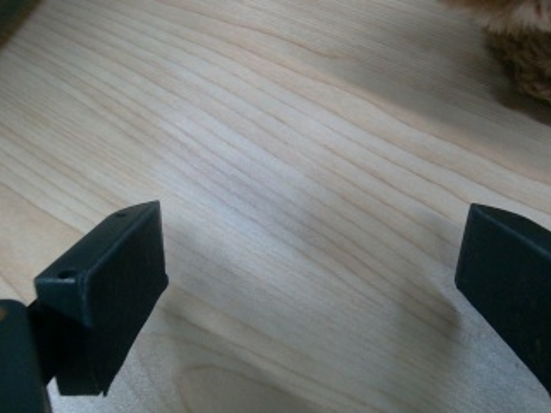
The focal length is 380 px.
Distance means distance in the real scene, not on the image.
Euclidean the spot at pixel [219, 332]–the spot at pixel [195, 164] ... 5.9 cm
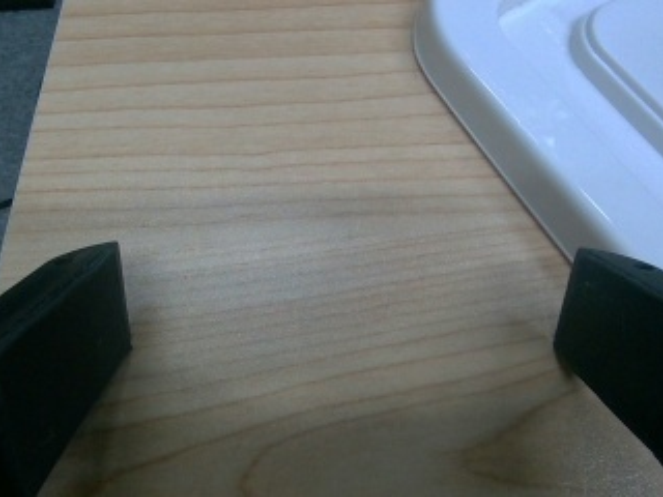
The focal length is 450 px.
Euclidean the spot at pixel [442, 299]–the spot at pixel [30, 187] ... 10.8 cm
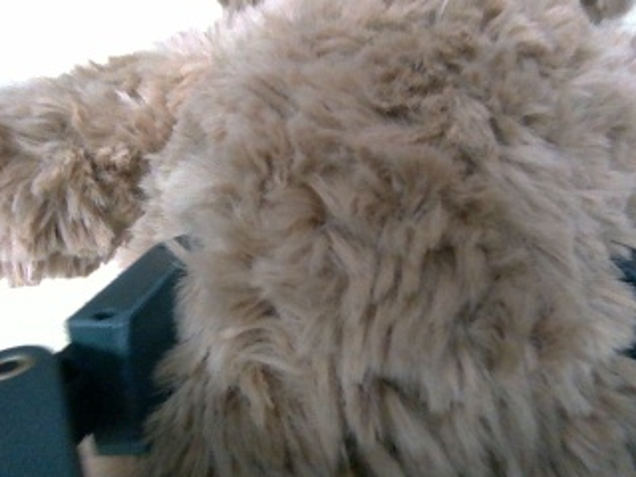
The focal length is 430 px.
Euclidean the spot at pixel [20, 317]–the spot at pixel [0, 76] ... 13.9 cm
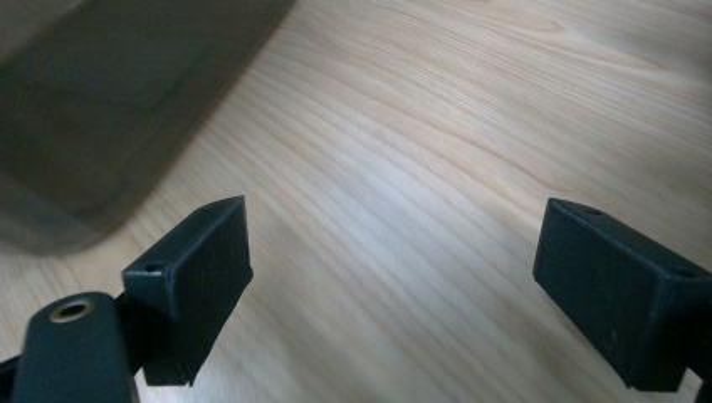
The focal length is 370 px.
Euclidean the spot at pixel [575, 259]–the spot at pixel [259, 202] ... 10.3 cm
